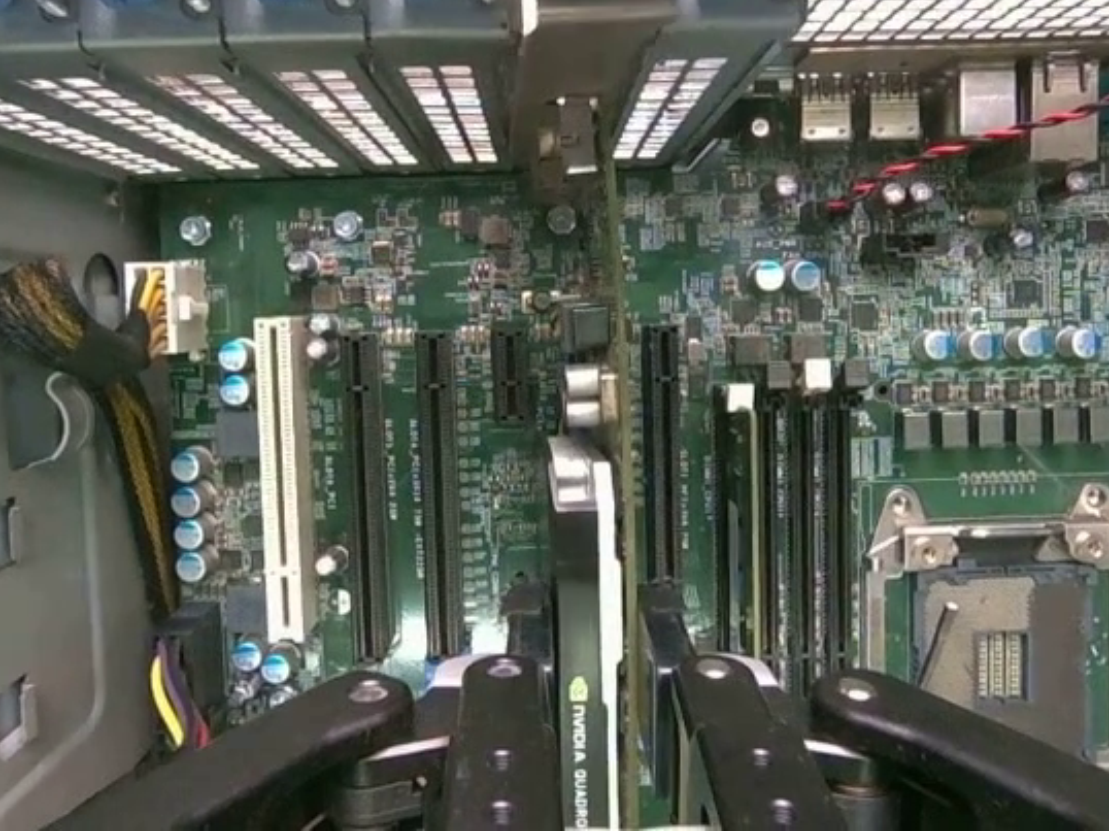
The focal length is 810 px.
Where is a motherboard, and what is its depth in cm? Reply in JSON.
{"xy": [901, 399], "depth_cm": 22.7}
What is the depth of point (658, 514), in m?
0.225
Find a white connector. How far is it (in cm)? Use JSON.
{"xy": [279, 337], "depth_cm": 21.1}
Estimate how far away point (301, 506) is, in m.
0.218
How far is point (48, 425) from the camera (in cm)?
17.7
